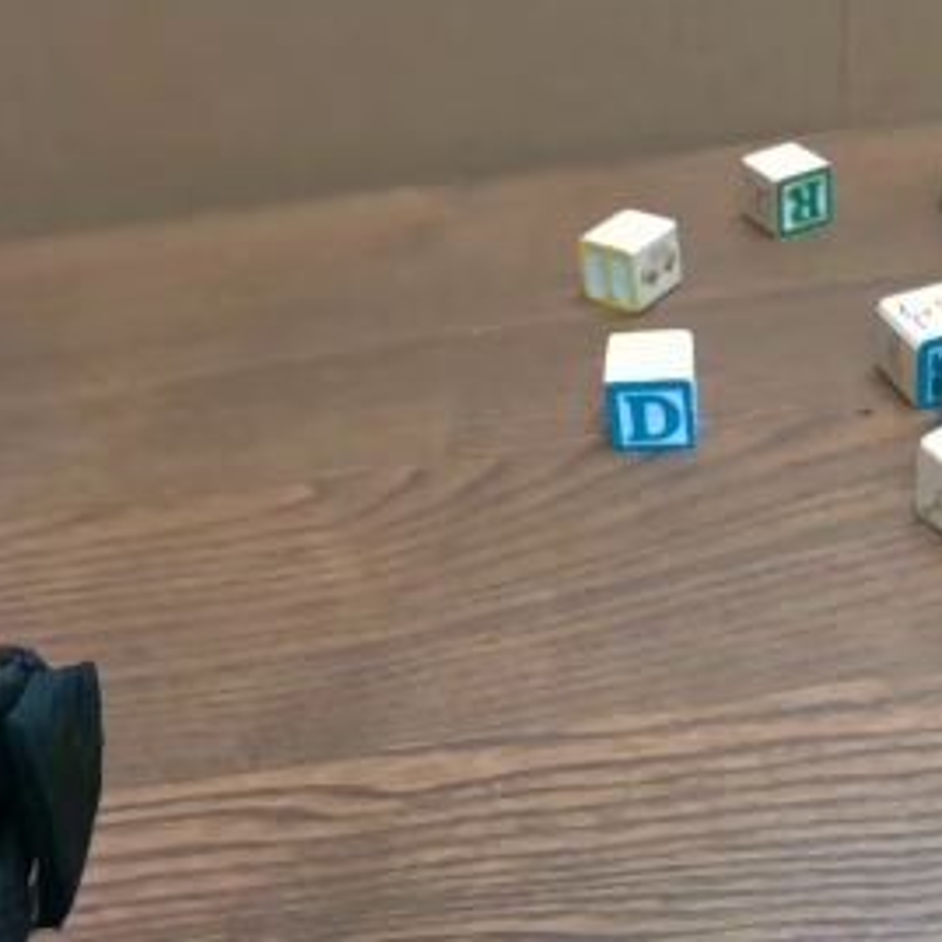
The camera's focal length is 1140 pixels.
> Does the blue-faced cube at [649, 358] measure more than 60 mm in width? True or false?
False.
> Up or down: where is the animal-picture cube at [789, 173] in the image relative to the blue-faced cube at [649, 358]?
Up.
